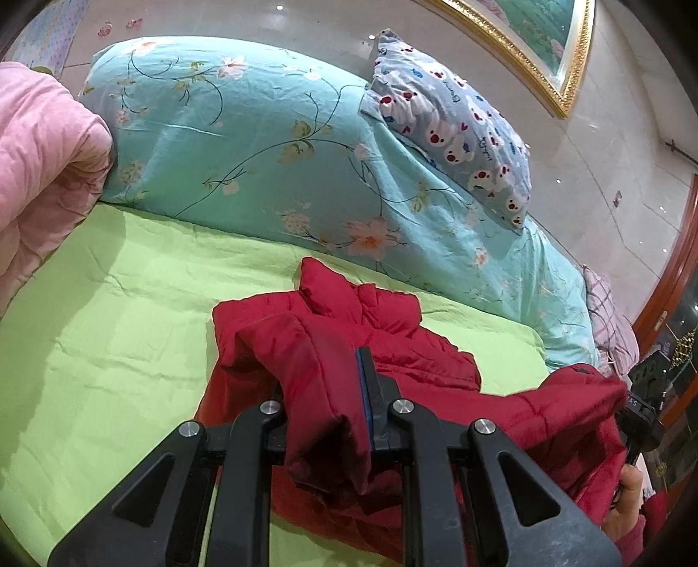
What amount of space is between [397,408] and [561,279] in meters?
1.054

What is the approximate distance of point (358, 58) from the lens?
19.66 inches

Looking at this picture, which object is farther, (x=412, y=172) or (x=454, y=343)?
(x=454, y=343)

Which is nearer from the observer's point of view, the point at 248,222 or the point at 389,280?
the point at 248,222

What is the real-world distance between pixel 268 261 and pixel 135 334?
0.273m

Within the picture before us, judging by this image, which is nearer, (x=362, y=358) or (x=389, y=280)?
(x=362, y=358)

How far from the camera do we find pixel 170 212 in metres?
0.435

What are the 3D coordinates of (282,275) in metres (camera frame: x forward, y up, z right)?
(0.498, 0.016, -0.100)

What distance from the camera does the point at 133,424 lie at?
0.208m

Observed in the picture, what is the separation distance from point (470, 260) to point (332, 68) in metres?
0.546

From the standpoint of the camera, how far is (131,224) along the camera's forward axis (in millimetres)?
391

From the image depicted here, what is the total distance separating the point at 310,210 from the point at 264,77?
263 millimetres

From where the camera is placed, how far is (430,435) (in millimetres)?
65

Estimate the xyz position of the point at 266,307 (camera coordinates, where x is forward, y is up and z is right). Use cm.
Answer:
(38.6, -3.3, -10.2)

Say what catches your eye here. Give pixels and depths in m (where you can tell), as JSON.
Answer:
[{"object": "red padded jacket", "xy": [393, 345], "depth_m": 0.366}, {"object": "bear-print pillow", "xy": [454, 122], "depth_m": 0.437}, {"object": "blue floral duvet", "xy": [244, 144], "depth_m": 0.386}, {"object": "pink quilt", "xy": [39, 166]}]

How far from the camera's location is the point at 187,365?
30.4cm

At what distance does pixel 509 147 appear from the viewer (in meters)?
0.500

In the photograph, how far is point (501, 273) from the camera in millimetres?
695
